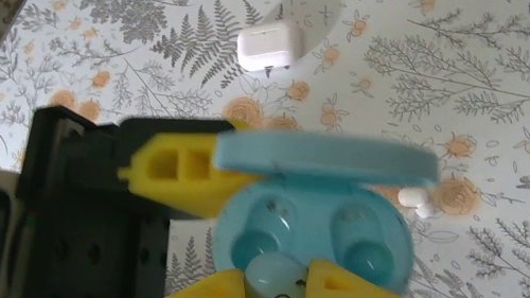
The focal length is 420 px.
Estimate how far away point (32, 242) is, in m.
0.128
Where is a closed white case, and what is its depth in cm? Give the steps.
Position in the image: (271, 46)
Opposite edges: (236, 51), (302, 41)
Apparent size = sqrt((302 - 236)^2 + (51 - 41)^2) = 67 px
Real size: about 6.1 cm
Depth = focal length * real size / apparent size = 420 * 6.1 / 67 = 38.2 cm
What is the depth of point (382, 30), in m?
0.364
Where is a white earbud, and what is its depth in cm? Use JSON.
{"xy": [418, 199], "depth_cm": 29.9}
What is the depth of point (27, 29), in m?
0.513
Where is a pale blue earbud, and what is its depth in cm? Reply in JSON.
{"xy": [275, 297], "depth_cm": 8.3}
